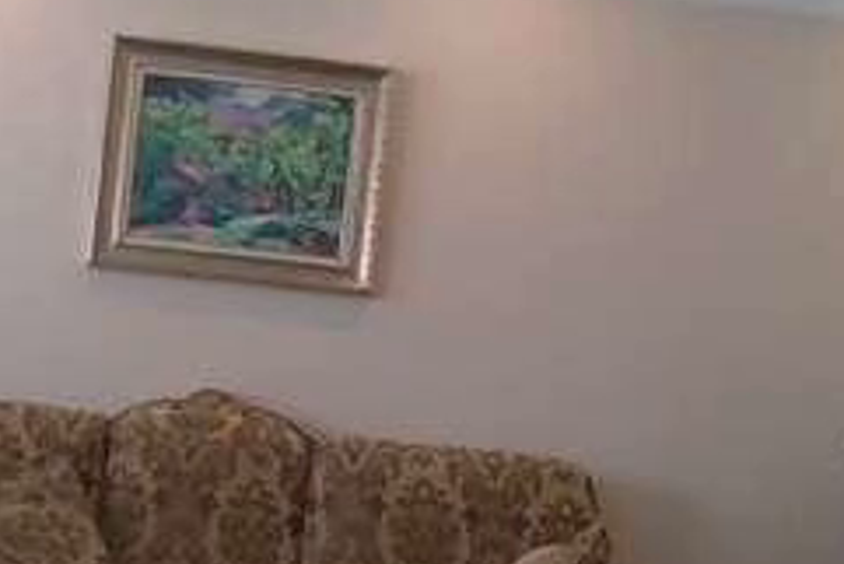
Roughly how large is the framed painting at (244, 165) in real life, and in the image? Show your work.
Physical size ≈ 78.6 cm
Edges: (101, 151), (380, 180)
Apparent size = √((380 − 101)² + (180 − 151)²) = 281 px
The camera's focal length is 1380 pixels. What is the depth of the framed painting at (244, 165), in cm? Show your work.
Depth = focal length × physical size / apparent size = 1380 × 78.6 / 281 = 386.0 cm
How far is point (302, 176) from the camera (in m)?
3.865
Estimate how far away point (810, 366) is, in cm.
393.8
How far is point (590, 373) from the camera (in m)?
3.908
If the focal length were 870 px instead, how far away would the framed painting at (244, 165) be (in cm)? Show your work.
Depth = focal length × physical size / apparent size = 870 × 78.6 / 281 = 243.4 cm
